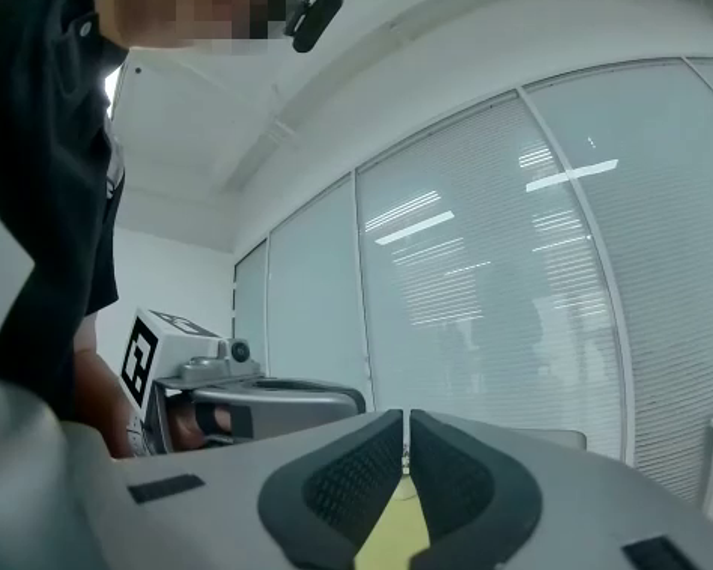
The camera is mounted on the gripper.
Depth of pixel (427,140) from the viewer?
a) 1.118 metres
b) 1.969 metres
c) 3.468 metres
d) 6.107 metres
a)
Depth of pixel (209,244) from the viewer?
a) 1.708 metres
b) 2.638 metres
b)
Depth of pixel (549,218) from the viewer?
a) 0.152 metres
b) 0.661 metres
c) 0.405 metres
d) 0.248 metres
b)
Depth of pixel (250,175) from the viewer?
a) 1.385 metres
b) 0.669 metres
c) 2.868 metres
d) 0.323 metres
c)
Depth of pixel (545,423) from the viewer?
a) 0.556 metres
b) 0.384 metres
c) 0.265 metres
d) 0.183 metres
a)
